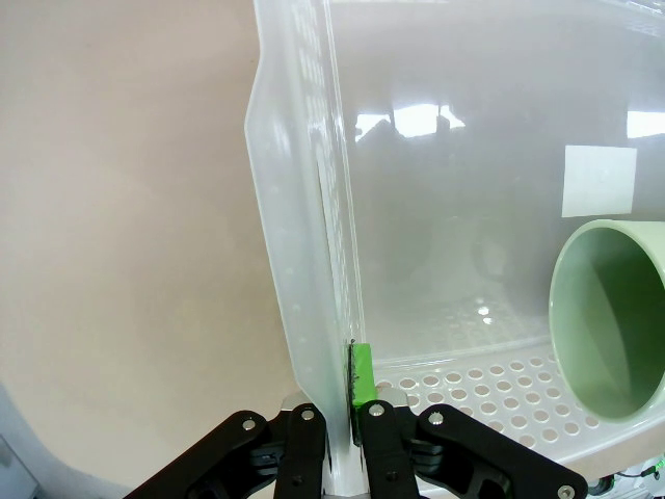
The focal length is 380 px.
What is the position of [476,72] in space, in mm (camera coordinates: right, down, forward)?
(64, -81, 145)

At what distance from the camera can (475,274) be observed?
18.3cm

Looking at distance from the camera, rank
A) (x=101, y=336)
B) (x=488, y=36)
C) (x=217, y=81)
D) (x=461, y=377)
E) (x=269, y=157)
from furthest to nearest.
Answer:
(x=101, y=336), (x=461, y=377), (x=217, y=81), (x=488, y=36), (x=269, y=157)

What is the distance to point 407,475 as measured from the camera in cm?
7.7

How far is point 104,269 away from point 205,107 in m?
0.12

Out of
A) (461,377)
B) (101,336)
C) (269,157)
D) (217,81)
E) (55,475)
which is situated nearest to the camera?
(269,157)

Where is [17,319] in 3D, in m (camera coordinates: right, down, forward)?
(-0.275, 0.057, 0.243)

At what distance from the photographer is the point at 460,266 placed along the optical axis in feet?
0.60

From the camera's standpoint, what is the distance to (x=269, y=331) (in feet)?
0.70

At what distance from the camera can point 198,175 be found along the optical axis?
0.591 ft

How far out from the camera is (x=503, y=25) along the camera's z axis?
0.14 metres

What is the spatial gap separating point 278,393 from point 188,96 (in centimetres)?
18.4

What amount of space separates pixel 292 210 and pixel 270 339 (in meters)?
0.15

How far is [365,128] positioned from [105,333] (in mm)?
220

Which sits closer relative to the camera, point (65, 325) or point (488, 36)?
point (488, 36)

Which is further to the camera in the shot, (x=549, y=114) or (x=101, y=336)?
(x=101, y=336)

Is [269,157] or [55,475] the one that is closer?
[269,157]

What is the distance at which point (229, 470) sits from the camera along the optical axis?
8.2cm

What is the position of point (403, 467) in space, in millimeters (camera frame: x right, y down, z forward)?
(17, 52, 81)

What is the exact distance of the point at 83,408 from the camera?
0.897 ft

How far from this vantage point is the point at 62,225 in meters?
0.20

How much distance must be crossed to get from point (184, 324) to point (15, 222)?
155 mm

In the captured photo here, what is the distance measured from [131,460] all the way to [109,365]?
13.3cm
